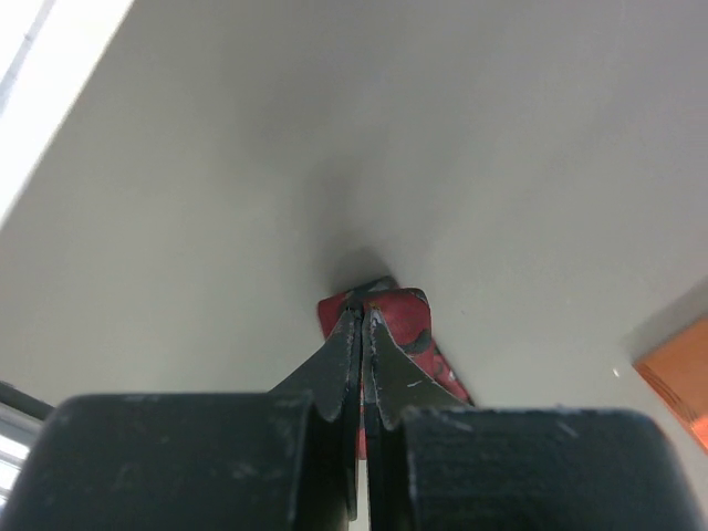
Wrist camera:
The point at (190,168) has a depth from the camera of 195mm.
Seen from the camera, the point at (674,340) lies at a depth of 256mm.
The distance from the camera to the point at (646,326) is 251mm.
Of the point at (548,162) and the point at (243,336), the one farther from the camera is the point at (243,336).
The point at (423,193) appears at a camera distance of 207mm.
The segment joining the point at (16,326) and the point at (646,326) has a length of 350mm.
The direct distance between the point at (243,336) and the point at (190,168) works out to 93mm.
